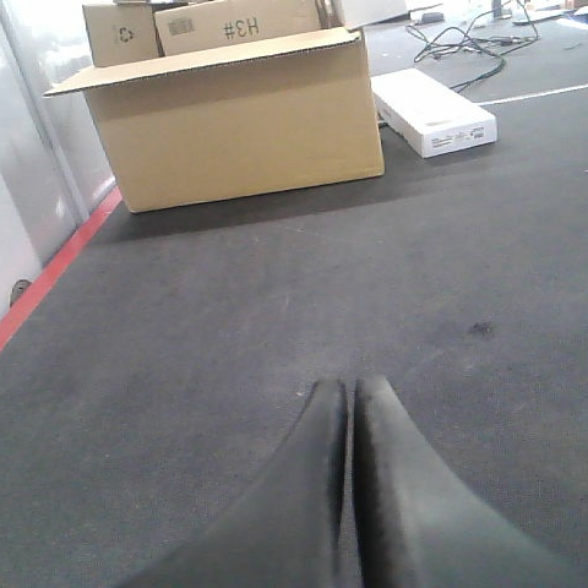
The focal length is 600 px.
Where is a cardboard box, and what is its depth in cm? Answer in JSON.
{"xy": [273, 115], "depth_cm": 97.0}
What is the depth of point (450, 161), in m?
1.037
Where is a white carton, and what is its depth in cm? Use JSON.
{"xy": [440, 123], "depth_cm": 108.7}
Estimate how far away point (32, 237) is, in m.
0.951
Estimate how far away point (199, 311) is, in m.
0.721
